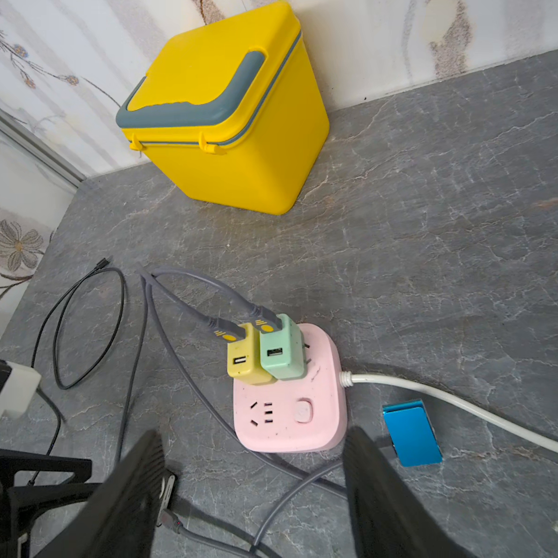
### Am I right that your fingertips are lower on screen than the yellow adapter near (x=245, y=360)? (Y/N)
Y

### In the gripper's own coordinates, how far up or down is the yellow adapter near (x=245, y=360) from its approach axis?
8.3 cm down

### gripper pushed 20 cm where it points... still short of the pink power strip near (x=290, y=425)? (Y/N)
N

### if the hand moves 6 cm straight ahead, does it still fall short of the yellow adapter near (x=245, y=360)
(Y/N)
Y

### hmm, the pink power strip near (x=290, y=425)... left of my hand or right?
Right

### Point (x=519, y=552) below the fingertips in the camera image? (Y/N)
Y

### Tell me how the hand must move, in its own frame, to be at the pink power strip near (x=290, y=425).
3.5 cm to the right, 13.1 cm down, 11.4 cm forward

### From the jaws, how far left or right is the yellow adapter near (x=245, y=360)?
0.2 cm to the left

